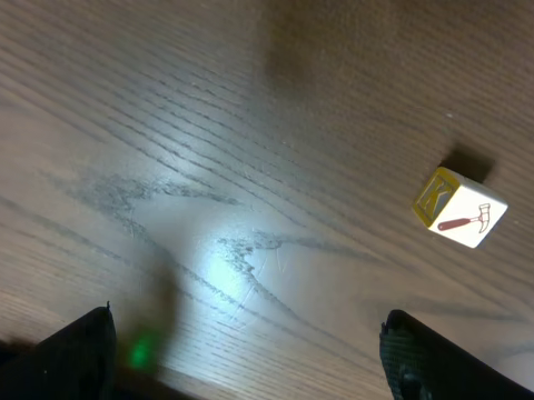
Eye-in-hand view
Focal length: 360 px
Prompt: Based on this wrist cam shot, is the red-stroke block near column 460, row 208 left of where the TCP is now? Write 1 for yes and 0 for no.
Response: 0

